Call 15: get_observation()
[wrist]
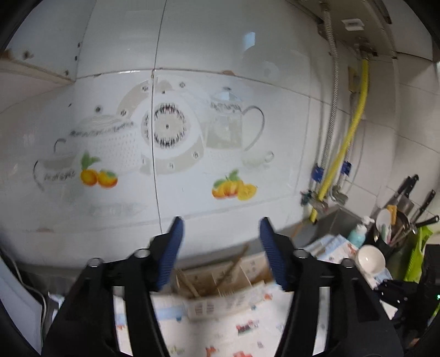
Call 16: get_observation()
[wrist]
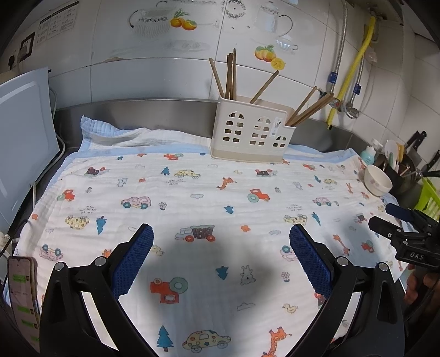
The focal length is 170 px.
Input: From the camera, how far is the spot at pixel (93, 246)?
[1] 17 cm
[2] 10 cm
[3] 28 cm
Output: [1] 17 cm
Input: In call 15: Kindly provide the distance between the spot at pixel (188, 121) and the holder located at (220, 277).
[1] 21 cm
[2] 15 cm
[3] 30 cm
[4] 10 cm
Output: [3] 30 cm
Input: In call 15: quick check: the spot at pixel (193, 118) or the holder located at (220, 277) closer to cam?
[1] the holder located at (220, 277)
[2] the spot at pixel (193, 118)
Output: [2] the spot at pixel (193, 118)
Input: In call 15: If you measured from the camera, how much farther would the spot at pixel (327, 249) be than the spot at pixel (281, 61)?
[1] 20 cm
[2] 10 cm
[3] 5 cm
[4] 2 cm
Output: [1] 20 cm
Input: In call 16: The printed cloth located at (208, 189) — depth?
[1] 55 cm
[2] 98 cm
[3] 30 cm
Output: [3] 30 cm
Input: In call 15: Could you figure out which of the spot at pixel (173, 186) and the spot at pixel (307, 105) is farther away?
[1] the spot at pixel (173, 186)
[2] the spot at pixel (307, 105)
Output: [2] the spot at pixel (307, 105)
